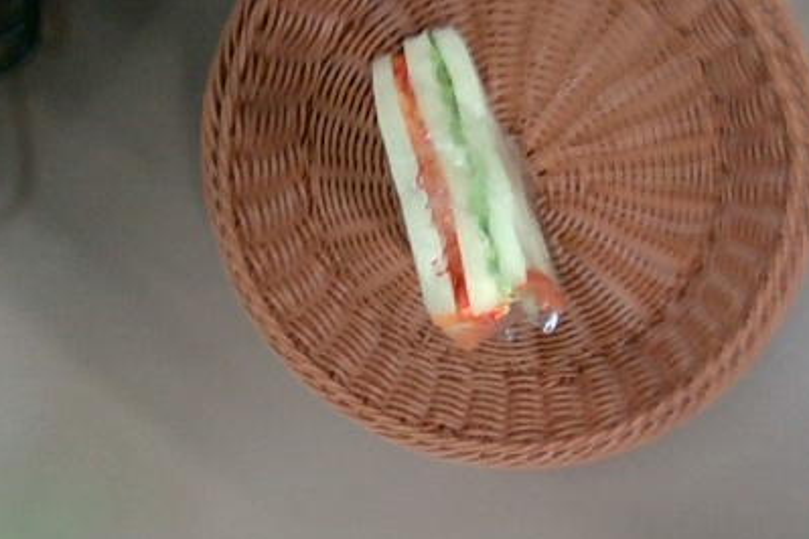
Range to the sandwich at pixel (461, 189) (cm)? About 34.3 cm from the camera.
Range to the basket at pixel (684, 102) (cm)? About 39.4 cm from the camera.
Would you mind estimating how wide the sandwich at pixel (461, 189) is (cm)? It's about 5.7 cm across.
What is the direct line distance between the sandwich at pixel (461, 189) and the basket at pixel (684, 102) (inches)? 5.2 in
